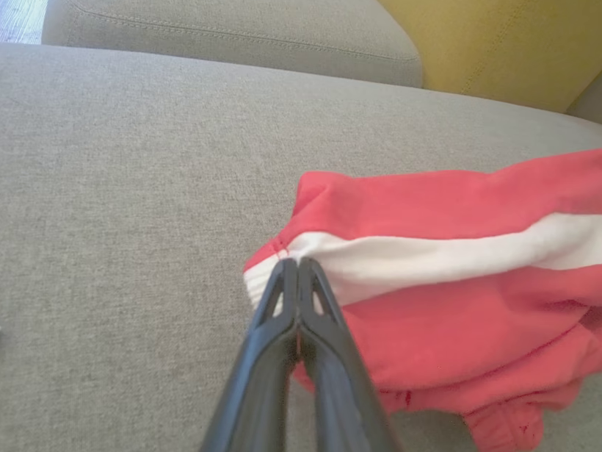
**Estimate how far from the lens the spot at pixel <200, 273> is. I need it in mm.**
168 mm

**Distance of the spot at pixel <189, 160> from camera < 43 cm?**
yep

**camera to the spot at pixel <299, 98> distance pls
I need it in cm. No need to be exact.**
31 cm

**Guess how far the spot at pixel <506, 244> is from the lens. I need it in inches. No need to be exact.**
6 in

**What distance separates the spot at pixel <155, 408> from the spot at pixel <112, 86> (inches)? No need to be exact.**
9 in

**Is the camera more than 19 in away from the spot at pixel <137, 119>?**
nope

